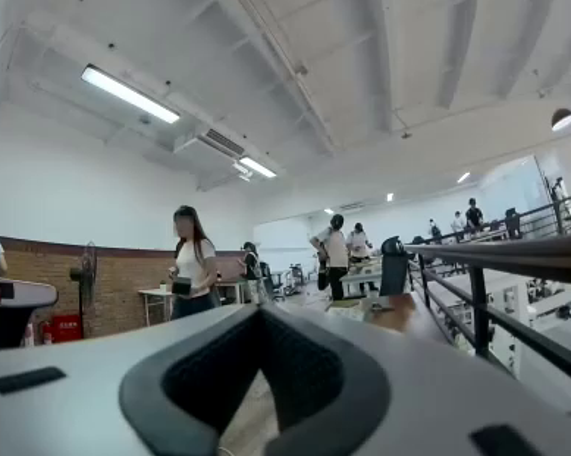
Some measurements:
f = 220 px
Determine whether the spot at column 129, row 56 is positioned farther from the camera than the spot at column 84, row 65.
Yes
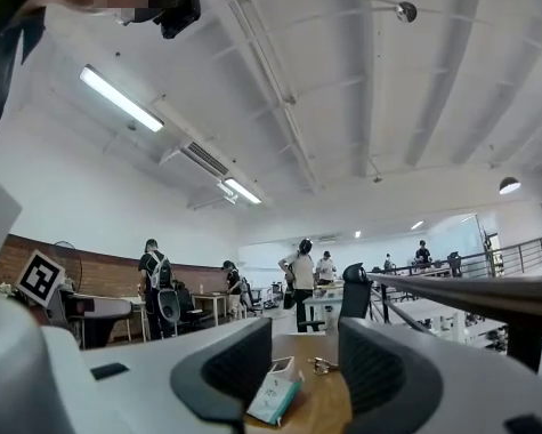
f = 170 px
Determine whether the spot at column 383, row 94 is positioned farther from the camera than the spot at column 444, row 173.
No
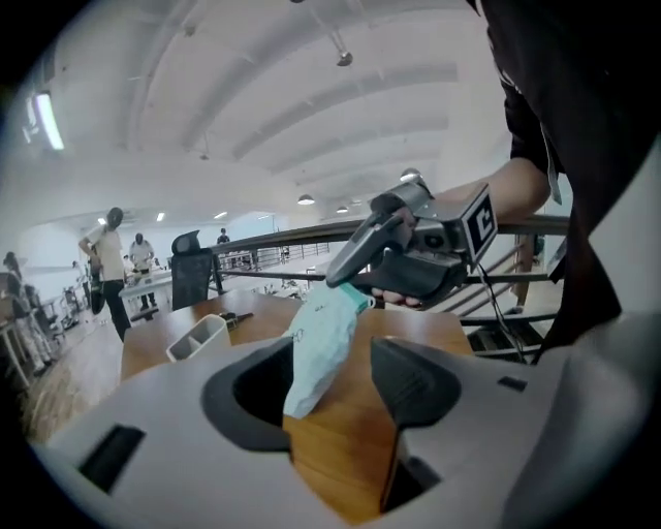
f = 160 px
Determine whether the spot at column 320, row 268 is positioned farther from the camera than the spot at column 445, row 308.
Yes
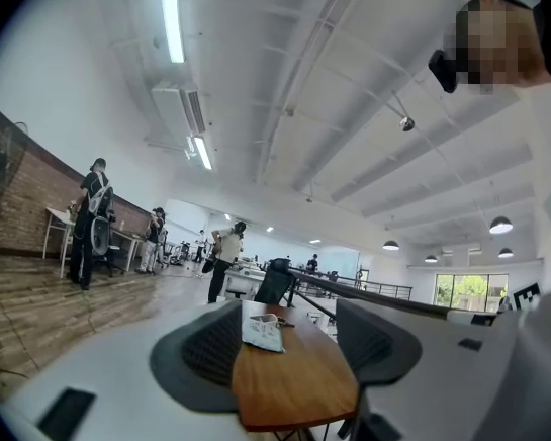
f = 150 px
Determine whether the spot at column 149, row 239 is positioned farther from the camera than the spot at column 242, row 175.
No
